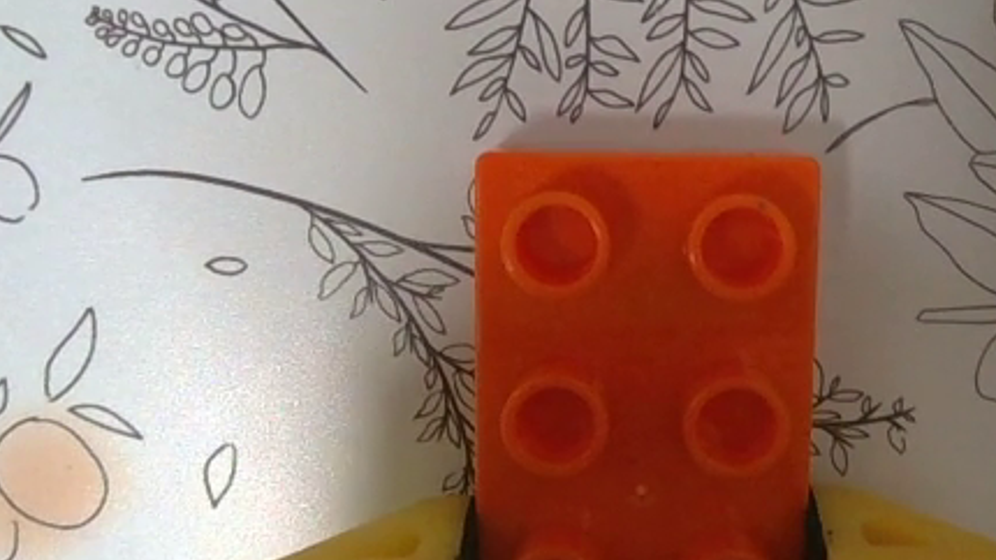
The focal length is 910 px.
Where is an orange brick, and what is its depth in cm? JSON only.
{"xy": [647, 339], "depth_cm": 8.1}
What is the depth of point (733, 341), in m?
0.082
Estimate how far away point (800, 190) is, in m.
0.081
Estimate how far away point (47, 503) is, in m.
0.094
